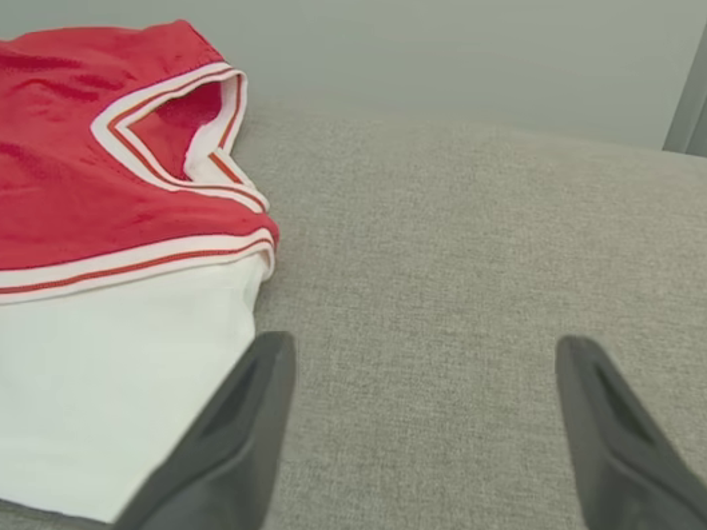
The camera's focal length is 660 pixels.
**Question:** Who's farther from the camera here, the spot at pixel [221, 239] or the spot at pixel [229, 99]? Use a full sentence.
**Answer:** Between the spot at pixel [221, 239] and the spot at pixel [229, 99], the more distant from the lens is the spot at pixel [229, 99].

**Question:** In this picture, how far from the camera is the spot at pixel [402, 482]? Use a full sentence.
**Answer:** The distance between the camera and the spot at pixel [402, 482] comes out to 8 inches.

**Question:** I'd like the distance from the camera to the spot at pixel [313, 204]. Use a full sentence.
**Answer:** Relative to the camera, the spot at pixel [313, 204] sits at a depth of 14 inches.

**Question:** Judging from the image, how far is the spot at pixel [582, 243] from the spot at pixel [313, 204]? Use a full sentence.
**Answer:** Taking depth into account, the spot at pixel [582, 243] and the spot at pixel [313, 204] are 6 inches apart.

